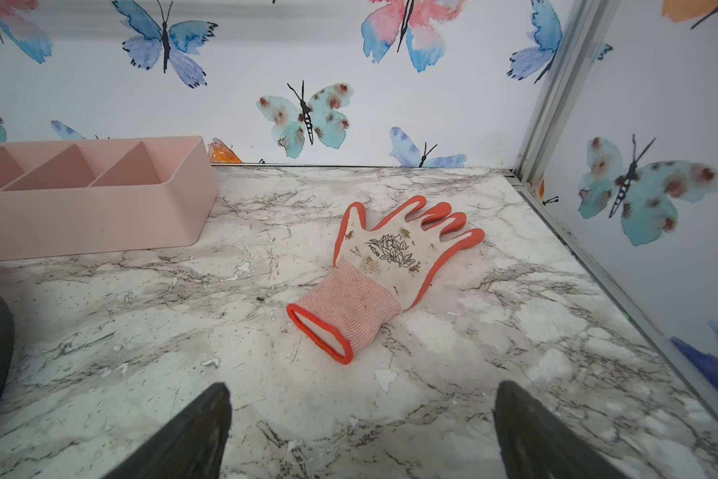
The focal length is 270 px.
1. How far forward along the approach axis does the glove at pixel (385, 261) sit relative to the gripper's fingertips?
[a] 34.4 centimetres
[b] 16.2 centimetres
b
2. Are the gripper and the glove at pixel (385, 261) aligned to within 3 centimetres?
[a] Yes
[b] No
b
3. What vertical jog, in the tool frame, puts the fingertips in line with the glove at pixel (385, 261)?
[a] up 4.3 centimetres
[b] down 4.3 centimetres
b
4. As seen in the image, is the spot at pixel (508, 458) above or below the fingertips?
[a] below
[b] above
a
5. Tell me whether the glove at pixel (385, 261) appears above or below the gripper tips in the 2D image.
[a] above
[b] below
a
